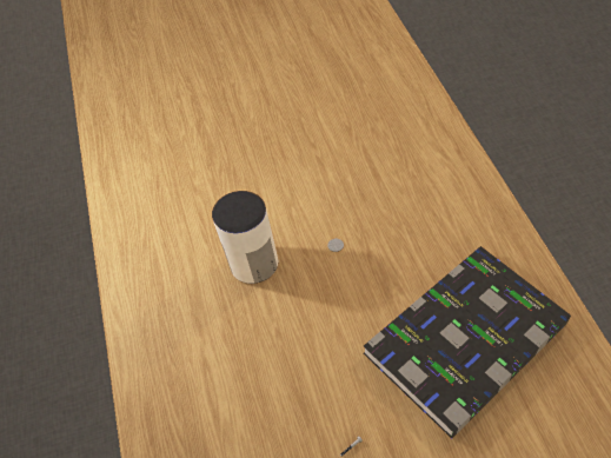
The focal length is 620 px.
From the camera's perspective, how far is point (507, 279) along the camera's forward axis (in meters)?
0.78

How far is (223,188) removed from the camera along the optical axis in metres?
0.96

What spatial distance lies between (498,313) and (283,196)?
36.6cm

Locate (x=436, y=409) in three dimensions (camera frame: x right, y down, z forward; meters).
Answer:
(0.150, 0.208, 0.687)

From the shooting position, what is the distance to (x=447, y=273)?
31.44 inches

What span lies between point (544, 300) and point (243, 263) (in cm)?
39.1

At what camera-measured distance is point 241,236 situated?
2.484 ft

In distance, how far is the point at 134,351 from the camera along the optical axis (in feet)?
2.62

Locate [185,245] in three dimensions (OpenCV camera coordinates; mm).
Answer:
(-169, 25, 897)

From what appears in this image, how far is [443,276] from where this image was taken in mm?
822

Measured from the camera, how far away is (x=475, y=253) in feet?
2.67

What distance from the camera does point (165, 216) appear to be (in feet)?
3.06

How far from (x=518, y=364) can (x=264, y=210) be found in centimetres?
36.1

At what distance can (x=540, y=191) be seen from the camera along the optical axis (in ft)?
6.74

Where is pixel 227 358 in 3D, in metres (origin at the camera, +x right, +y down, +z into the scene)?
(-0.097, 0.163, 0.780)

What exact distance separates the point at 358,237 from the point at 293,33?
0.49 meters
